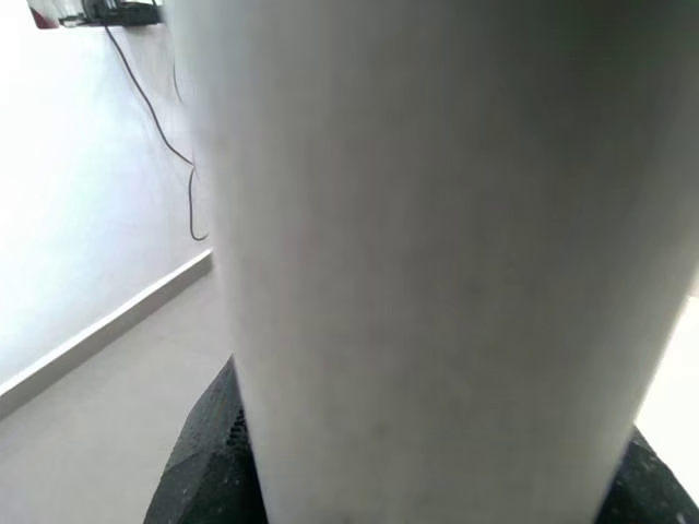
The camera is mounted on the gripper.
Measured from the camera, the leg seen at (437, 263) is 4.3 cm away.
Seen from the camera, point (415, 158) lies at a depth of 4.0 cm.
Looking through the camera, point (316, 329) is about 4.8 cm away.
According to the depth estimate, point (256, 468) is 6.0 cm from the camera.
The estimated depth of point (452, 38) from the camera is 3.7 cm.
